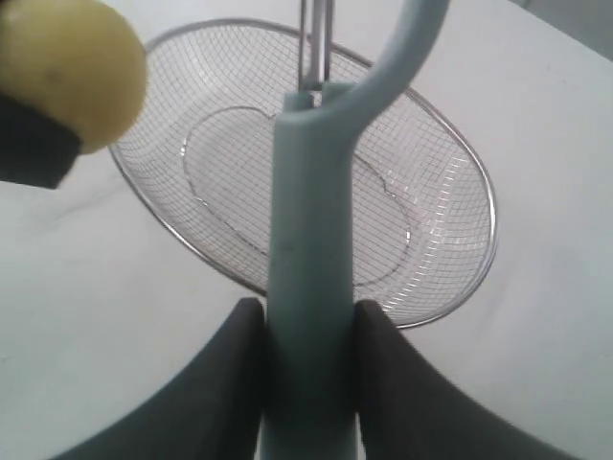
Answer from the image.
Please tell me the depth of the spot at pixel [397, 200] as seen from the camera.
It's about 0.416 m away.
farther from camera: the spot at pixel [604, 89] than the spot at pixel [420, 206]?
yes
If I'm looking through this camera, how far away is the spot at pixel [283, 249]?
Looks like 0.102 m.
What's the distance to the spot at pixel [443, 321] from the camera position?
It's 0.377 m away.
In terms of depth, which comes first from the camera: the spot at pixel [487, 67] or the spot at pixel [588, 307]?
It looks like the spot at pixel [588, 307] is nearer.
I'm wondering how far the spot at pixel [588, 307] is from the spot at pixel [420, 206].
That's roughly 0.164 m.
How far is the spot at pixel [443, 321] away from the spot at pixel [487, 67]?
About 0.287 m.
